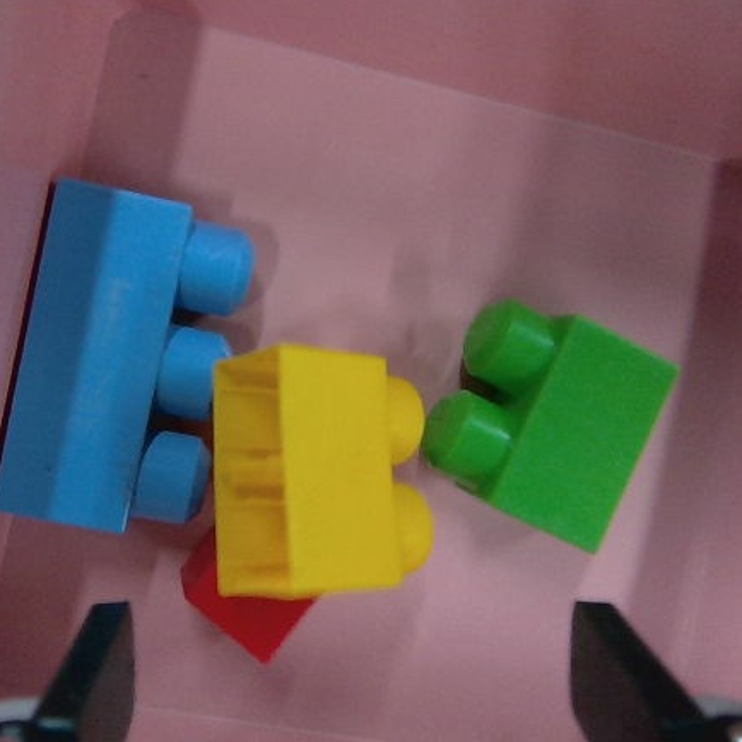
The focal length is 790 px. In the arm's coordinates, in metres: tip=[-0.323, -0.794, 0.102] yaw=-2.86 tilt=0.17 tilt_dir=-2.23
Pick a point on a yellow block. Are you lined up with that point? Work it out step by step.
Yellow block: at (312, 469)
Going straight down, the gripper lands at: (343, 590)
Offset right in the image ≈ -0.006 m
Offset up in the image ≈ 0.027 m
Image right, in the arm's axes = (cos(yaw), sin(yaw)) = (cos(-2.86), sin(-2.86)) = (-0.961, -0.278)
Image up, in the arm's axes = (-sin(yaw), cos(yaw)) = (0.278, -0.961)
Move = offset right × image right + offset up × image up = -0.006 × (-0.961, -0.278) + 0.027 × (0.278, -0.961) = (0.013, -0.024) m
Goal = tip + move = (-0.323, -0.794) + (0.013, -0.024) = (-0.310, -0.818) m
Distance to move = √(0.013² + (-0.024)²) = 0.027 m
Lined up (within 0.02 m)? 0.027 ≥ 0.02, so no
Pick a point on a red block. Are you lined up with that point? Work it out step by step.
Red block: at (252, 614)
Going straight down, the gripper lands at: (343, 590)
Offset right in the image ≈ -0.017 m
Offset up in the image ≈ -0.025 m
Image right, in the arm's axes = (cos(yaw), sin(yaw)) = (cos(-2.86), sin(-2.86)) = (-0.961, -0.278)
Image up, in the arm's axes = (-sin(yaw), cos(yaw)) = (0.278, -0.961)
Move = offset right × image right + offset up × image up = -0.017 × (-0.961, -0.278) + (-0.025) × (0.278, -0.961) = (0.009, 0.029) m
Goal = tip + move = (-0.323, -0.794) + (0.009, 0.029) = (-0.314, -0.765) m
Distance to move = √(0.009² + 0.029²) = 0.030 m
Lined up (within 0.02 m)? 0.030 ≥ 0.02, so no
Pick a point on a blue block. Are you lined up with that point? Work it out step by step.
Blue block: at (108, 373)
Going straight down, the gripper lands at: (343, 590)
Offset right in the image ≈ -0.056 m
Offset up in the image ≈ 0.047 m
Image right, in the arm's axes = (cos(yaw), sin(yaw)) = (cos(-2.86), sin(-2.86)) = (-0.961, -0.278)
Image up, in the arm's axes = (-sin(yaw), cos(yaw)) = (0.278, -0.961)
Move = offset right × image right + offset up × image up = -0.056 × (-0.961, -0.278) + 0.047 × (0.278, -0.961) = (0.067, -0.030) m
Goal = tip + move = (-0.323, -0.794) + (0.067, -0.030) = (-0.256, -0.824) m
Distance to move = √(0.067² + (-0.030)²) = 0.073 m
Lined up (within 0.02 m)? 0.073 ≥ 0.02, so no
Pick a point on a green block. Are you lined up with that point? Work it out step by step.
Green block: at (568, 424)
Going straight down, the gripper lands at: (343, 590)
Offset right in the image ≈ 0.079 m
Offset up in the image ≈ 0.028 m
Image right, in the arm's axes = (cos(yaw), sin(yaw)) = (cos(-2.86), sin(-2.86)) = (-0.961, -0.278)
Image up, in the arm's axes = (-sin(yaw), cos(yaw)) = (0.278, -0.961)
Move = offset right × image right + offset up × image up = 0.079 × (-0.961, -0.278) + 0.028 × (0.278, -0.961) = (-0.068, -0.049) m
Goal = tip + move = (-0.323, -0.794) + (-0.068, -0.049) = (-0.391, -0.843) m
Distance to move = √((-0.068)² + (-0.049)²) = 0.084 m
Lined up (within 0.02 m)? 0.084 ≥ 0.02, so no
